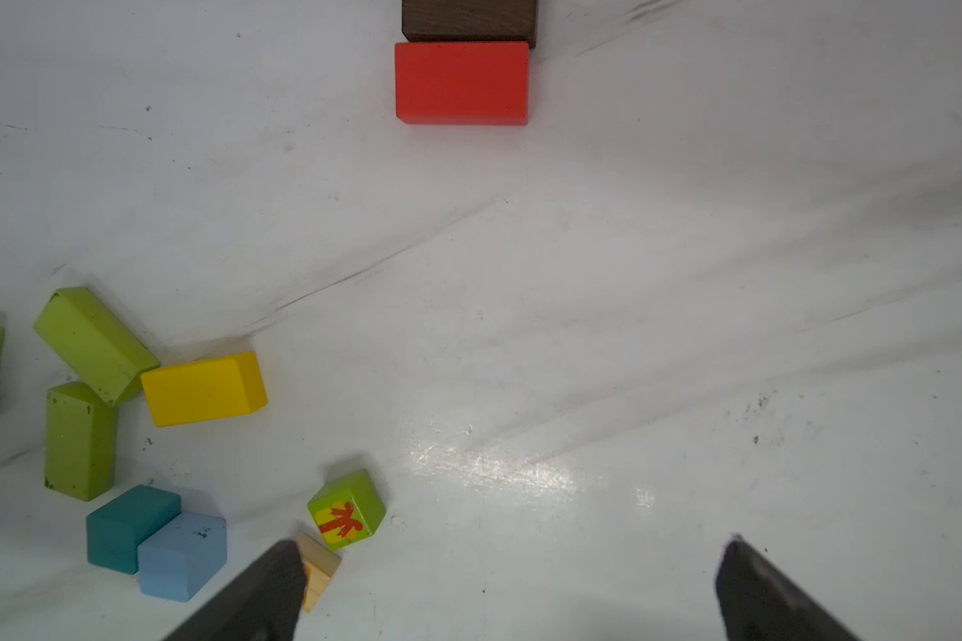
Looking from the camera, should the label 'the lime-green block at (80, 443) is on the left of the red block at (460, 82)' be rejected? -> No.
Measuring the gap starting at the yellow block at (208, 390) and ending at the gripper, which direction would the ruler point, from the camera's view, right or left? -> Right.
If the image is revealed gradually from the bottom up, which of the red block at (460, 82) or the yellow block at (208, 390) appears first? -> The yellow block.
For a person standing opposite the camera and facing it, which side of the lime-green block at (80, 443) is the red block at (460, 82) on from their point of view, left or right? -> Left.
